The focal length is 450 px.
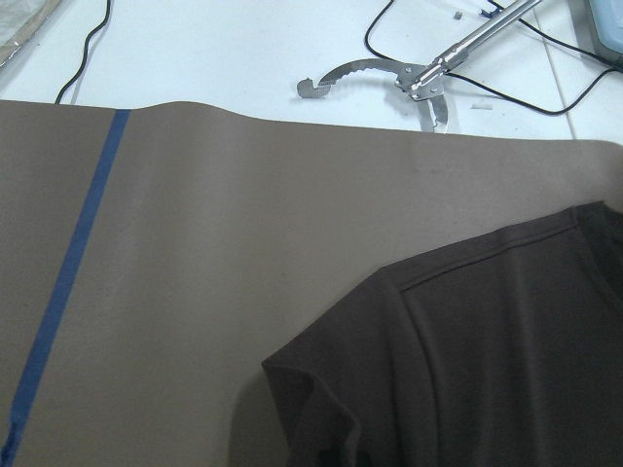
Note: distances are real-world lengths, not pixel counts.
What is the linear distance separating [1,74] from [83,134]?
0.24 meters

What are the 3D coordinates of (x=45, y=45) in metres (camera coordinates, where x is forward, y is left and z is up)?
(0.497, 0.294, 0.211)

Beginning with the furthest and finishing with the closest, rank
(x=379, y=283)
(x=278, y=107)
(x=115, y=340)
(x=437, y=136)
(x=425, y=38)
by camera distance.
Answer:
1. (x=425, y=38)
2. (x=278, y=107)
3. (x=437, y=136)
4. (x=379, y=283)
5. (x=115, y=340)

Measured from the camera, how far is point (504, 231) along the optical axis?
0.30 m

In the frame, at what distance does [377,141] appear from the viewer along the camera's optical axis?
0.33 meters

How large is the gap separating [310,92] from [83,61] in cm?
24.7

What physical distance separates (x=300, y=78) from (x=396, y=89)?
0.11m

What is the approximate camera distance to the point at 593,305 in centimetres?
28.1

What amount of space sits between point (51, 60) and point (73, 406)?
1.337 feet

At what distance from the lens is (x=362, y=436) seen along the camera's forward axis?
9.27 inches

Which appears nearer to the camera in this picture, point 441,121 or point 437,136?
point 437,136

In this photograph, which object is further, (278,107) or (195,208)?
(278,107)

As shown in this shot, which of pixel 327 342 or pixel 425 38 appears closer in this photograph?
pixel 327 342

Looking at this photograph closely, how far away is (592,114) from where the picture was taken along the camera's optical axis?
49.2 cm

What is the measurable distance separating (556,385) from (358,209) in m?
0.15

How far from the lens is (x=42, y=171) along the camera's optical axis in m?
0.30

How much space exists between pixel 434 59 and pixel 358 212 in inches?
10.86

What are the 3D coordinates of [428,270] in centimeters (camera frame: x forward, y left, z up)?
(28.3, -7.3, -2.2)

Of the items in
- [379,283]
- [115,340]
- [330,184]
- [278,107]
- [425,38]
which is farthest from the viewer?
[425,38]

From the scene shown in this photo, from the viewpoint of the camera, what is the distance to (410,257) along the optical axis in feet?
0.94

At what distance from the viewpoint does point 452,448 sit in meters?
0.23

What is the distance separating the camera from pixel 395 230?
0.972 ft

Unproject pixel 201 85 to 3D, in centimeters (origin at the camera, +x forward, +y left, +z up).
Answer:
(48.3, 11.7, 16.1)
